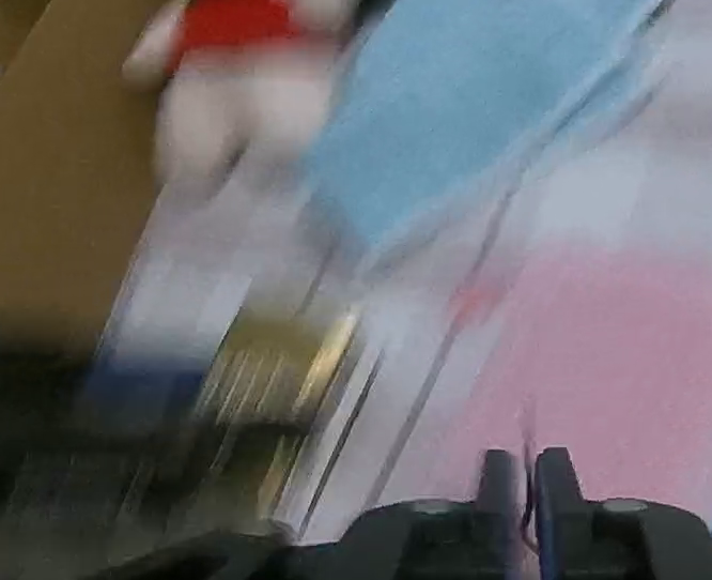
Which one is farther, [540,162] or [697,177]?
[540,162]

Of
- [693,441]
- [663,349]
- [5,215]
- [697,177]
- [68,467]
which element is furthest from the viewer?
[5,215]

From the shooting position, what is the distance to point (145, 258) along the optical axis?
438 mm

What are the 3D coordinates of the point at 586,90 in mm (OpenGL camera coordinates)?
(92, 82, -312)

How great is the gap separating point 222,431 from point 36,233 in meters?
0.21

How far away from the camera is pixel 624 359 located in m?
0.26

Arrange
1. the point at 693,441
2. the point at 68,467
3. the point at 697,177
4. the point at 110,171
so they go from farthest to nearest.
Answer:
the point at 110,171
the point at 697,177
the point at 693,441
the point at 68,467

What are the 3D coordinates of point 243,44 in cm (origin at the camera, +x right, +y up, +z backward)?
(-5.7, 11.7, -37.3)

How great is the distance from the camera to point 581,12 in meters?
0.33

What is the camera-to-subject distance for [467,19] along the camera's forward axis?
1.172ft

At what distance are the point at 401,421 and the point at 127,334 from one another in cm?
18.2

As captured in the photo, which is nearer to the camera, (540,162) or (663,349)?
(663,349)

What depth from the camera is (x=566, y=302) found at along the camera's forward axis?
28.4 centimetres

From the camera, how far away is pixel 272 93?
0.37 m

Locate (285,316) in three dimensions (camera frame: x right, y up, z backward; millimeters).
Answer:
(-26, -9, -292)

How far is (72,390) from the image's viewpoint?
27.5 cm

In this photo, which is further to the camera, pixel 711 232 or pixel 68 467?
pixel 711 232

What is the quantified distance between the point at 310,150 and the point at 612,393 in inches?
6.43

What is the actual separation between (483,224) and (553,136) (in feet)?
0.15

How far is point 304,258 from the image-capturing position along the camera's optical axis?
1.208 ft

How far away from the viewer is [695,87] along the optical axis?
0.30 meters

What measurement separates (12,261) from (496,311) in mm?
238

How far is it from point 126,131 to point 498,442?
0.935ft
